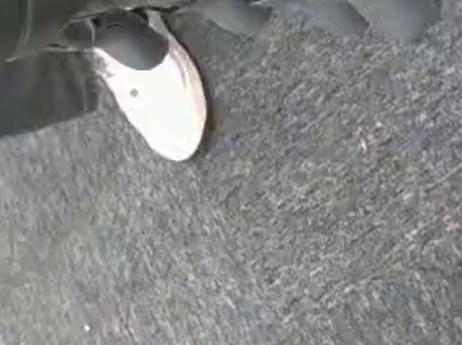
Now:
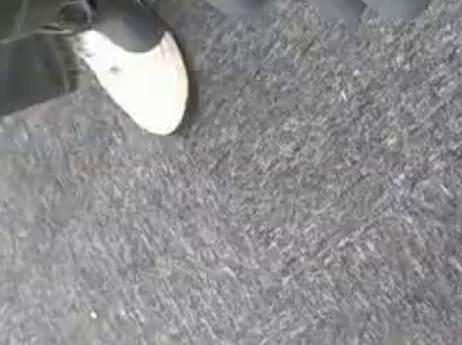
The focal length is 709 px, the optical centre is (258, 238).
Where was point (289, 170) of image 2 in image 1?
[300, 211]
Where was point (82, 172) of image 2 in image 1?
[89, 186]
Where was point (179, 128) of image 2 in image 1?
[193, 155]
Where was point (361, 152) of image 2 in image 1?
[375, 203]
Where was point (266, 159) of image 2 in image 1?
[278, 197]
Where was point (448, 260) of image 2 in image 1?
[452, 320]
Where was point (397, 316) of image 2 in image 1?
out of view
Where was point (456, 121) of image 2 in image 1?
out of view
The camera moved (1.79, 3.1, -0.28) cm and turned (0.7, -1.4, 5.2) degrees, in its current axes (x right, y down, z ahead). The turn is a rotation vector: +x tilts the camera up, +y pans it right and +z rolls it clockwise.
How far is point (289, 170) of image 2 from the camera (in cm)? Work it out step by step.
Match in image 1: (300, 211)
Lens distortion: small
With the camera's turn undone = (300, 211) rotated by (-0.7, 1.4, -5.2) degrees = (315, 215)
Parallax in y = 215 − 170 = 45 px
Pixels from centre = 215 − 238 = -23 px
Depth = (focal length × move down − pixels from centre × move ahead) ÷ parallax = (709 × 3.1 − (-23) × (-0.28)) ÷ 45 = (2197.9 − 6.44) ÷ 45 = 2191.46 ÷ 45 = 48.7 cm
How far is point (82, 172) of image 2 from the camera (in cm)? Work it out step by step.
Match in image 1: (89, 186)
Lens distortion: small
With the camera's turn undone = (89, 186) rotated by (-0.7, 1.4, -5.2) degrees = (104, 210)
Parallax in y = 210 − 172 = 38 px
Pixels from centre = 210 − 238 = -28 px
Depth = (focal length × move down − pixels from centre × move ahead) ÷ parallax = (709 × 3.1 − (-28) × (-0.28)) ÷ 38 = (2197.9 − 7.84) ÷ 38 = 2190.06 ÷ 38 = 57.6 cm
